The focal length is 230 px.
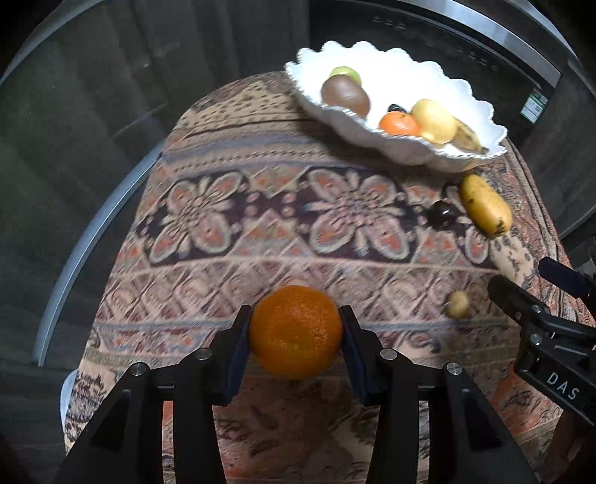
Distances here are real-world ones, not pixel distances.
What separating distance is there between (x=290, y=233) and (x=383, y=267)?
8.0cm

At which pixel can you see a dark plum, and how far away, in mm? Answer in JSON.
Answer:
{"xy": [441, 216], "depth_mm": 172}

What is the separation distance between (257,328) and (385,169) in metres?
0.200

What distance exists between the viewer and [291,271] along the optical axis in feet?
0.565

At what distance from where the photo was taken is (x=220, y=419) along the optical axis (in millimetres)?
128

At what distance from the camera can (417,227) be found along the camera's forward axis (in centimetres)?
18.5

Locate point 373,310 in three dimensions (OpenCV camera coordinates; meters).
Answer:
(0.057, 0.042, 0.158)

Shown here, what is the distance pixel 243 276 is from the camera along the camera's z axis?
171 millimetres

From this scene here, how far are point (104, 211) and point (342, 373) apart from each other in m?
0.417

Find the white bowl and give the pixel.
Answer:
(480, 111)

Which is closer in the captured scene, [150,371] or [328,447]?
[150,371]

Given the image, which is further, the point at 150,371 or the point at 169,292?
the point at 169,292

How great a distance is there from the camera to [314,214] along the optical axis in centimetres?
19.2

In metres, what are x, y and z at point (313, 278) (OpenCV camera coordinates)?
(0.013, 0.019, 0.170)

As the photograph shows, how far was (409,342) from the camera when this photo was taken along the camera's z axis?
0.146m

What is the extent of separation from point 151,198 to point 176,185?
0.032m

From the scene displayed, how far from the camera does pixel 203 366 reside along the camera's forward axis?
0.069m

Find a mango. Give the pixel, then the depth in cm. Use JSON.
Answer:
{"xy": [484, 210], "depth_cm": 16.3}

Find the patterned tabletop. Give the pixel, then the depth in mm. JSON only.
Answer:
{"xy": [230, 231], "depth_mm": 187}

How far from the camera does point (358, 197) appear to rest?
0.199 m

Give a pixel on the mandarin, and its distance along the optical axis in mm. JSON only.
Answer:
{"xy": [399, 123], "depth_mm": 188}

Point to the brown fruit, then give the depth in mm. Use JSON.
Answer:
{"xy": [345, 94], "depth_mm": 198}
